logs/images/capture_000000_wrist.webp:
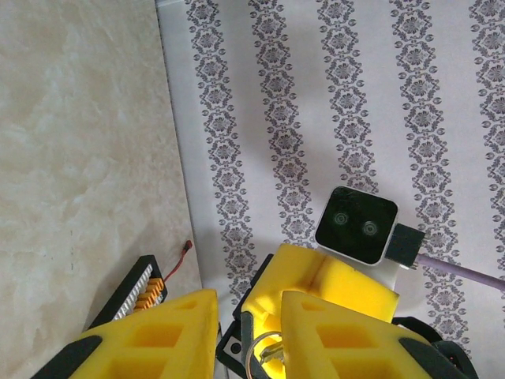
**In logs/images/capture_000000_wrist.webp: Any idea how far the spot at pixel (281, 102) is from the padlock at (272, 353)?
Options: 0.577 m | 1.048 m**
0.577 m

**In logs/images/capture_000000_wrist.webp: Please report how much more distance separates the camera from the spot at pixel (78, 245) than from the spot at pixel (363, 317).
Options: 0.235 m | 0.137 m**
0.235 m

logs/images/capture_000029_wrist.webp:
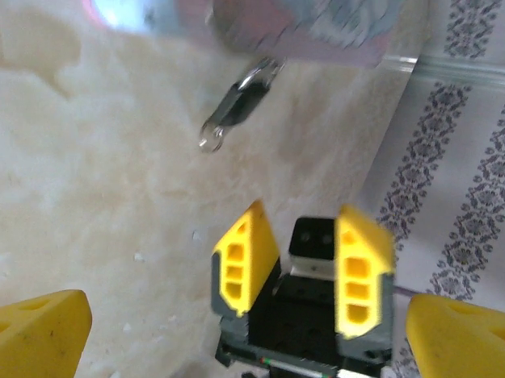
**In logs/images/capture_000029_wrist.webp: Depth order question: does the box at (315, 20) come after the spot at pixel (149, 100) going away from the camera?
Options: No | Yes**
No

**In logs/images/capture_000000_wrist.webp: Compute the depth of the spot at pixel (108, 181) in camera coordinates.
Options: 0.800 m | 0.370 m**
0.370 m

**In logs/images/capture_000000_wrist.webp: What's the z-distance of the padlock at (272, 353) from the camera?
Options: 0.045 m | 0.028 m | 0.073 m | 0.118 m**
0.118 m

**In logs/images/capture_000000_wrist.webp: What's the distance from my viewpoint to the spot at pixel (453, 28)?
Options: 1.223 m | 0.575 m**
0.575 m

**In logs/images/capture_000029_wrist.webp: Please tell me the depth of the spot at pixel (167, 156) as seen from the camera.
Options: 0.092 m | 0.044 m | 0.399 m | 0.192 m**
0.192 m

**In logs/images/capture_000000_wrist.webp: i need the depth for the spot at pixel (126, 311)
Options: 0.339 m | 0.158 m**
0.339 m

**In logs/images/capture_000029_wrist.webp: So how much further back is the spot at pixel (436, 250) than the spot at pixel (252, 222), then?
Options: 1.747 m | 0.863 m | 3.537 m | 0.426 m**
0.426 m

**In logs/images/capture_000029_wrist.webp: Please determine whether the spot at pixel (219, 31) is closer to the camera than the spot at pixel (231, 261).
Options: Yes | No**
Yes

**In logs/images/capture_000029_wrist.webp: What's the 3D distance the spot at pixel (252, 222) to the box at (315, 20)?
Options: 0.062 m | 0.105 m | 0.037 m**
0.105 m

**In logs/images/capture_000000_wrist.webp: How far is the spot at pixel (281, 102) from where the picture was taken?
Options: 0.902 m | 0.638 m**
0.638 m

